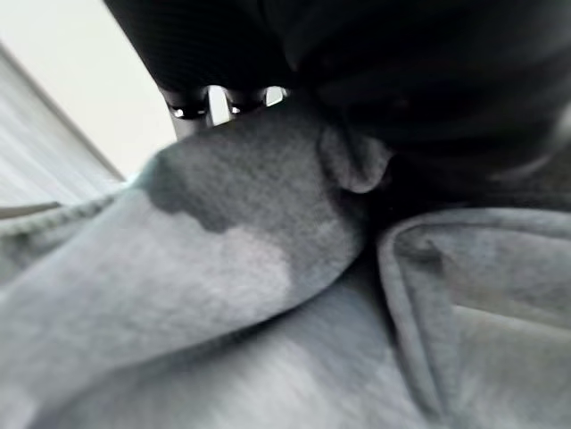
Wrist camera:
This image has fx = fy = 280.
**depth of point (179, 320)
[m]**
0.073 m

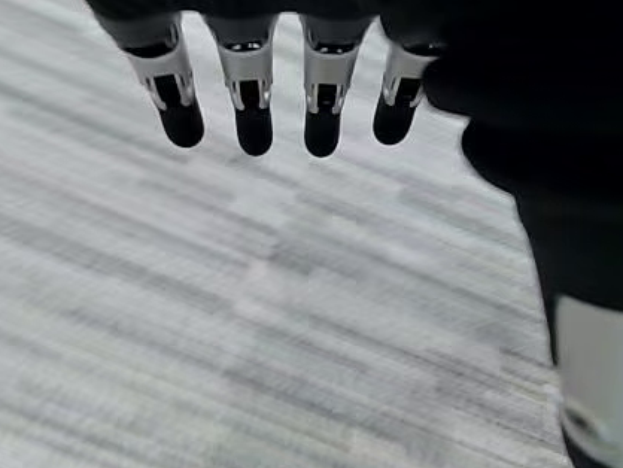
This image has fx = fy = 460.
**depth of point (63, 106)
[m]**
0.800 m

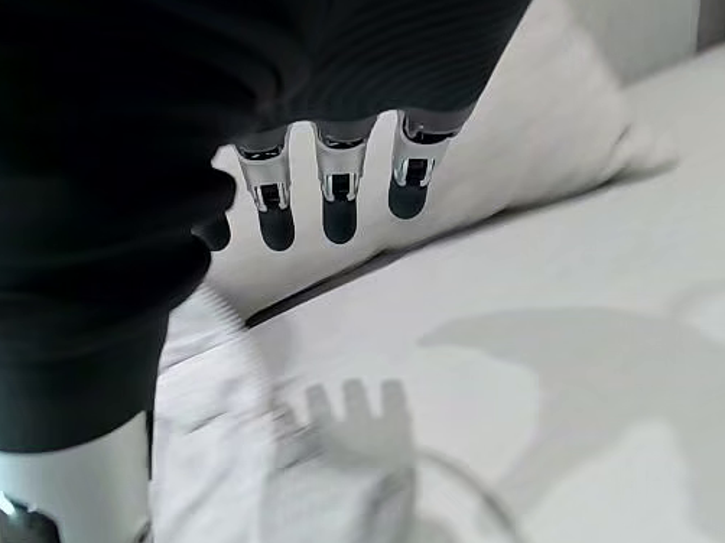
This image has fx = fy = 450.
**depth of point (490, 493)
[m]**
0.219 m

